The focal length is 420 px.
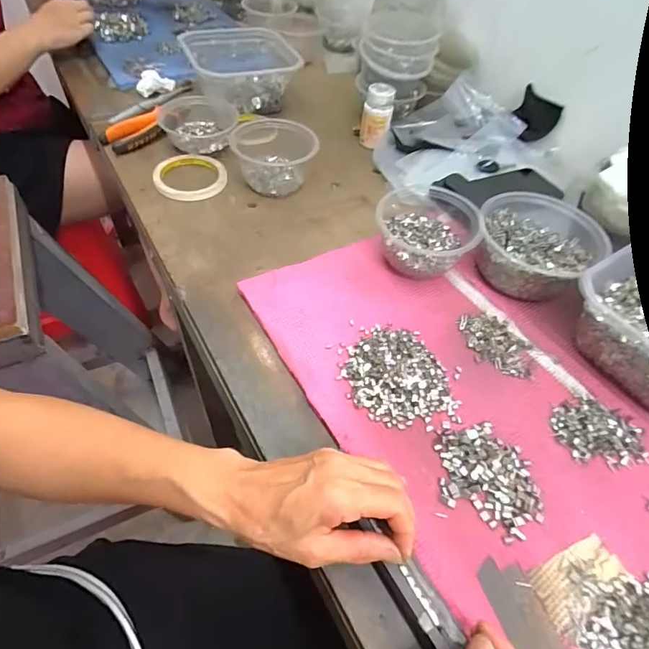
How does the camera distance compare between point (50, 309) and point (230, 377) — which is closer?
point (230, 377)

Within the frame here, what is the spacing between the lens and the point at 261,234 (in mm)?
525

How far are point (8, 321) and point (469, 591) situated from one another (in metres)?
0.52

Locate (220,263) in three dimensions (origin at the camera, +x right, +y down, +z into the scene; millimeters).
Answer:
(-122, -71, 492)

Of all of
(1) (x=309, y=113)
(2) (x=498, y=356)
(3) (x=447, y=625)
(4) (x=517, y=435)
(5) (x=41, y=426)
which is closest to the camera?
(3) (x=447, y=625)

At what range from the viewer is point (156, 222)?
53.3 cm

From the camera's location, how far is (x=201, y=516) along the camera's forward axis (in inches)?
10.89

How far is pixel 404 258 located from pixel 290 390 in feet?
0.64

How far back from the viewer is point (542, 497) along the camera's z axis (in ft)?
1.13

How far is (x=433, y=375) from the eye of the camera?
0.40 metres

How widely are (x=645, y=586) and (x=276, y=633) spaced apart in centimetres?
40.1

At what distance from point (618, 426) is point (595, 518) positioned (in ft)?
0.30

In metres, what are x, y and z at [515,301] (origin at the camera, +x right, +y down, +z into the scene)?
(0.216, -0.026, 0.481)

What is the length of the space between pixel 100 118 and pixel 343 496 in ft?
2.20

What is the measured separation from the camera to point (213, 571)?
18.45 inches

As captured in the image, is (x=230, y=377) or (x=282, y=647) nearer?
(x=230, y=377)

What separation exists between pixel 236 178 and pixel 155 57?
351 mm

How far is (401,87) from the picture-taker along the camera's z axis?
0.65 metres

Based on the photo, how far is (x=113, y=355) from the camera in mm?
1007

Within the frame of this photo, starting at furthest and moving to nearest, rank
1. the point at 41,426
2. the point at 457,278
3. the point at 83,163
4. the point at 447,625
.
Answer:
the point at 83,163, the point at 457,278, the point at 41,426, the point at 447,625

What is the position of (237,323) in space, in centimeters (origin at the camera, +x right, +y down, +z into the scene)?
(-9.1, -0.1, 43.9)

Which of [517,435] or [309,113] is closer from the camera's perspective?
[517,435]

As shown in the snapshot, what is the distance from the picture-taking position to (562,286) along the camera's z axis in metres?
0.45
